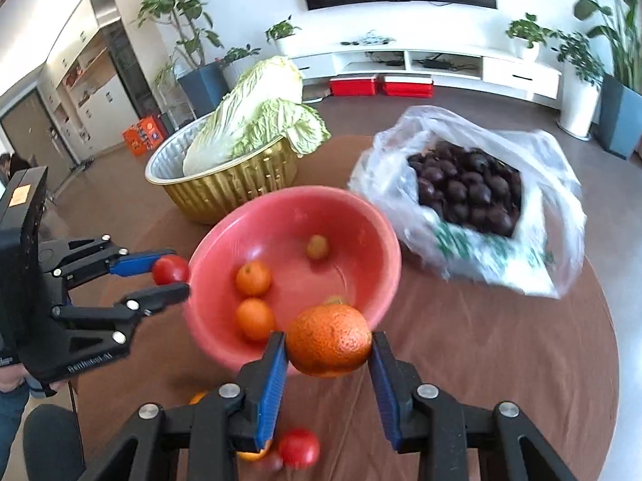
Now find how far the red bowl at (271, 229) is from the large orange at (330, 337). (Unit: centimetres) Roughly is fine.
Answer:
22 centimetres
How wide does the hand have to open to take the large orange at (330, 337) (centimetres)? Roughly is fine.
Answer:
4 centimetres
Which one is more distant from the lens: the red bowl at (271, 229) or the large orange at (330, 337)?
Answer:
The red bowl
